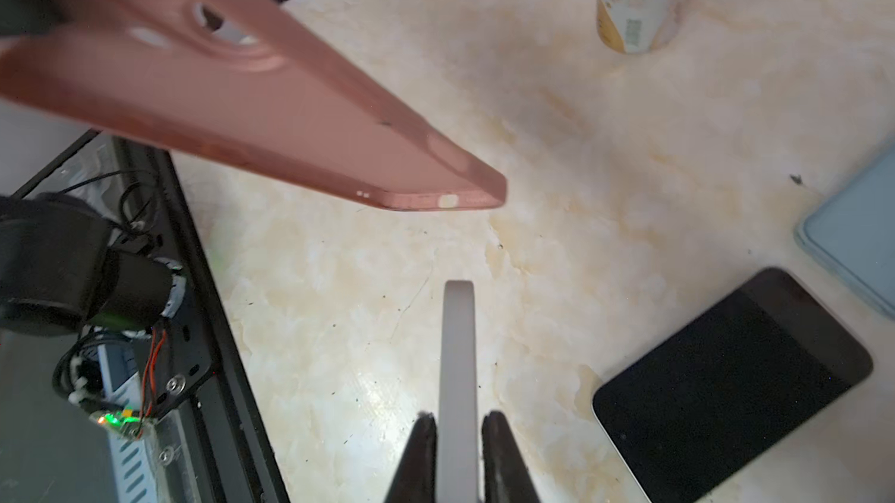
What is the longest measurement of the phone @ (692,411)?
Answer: 14.4 centimetres
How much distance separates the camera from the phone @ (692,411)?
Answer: 23.5 centimetres
